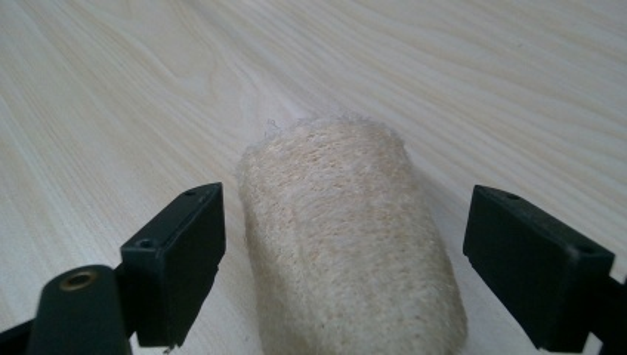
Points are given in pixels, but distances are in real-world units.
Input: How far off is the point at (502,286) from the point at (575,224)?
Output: About 9.5 cm
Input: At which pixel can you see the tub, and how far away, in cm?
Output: I'd need a view that shows the tub, and this one doesn't.
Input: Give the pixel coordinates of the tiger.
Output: I don't see any tiger in this image.
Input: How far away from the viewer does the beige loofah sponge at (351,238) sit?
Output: About 8.5 cm
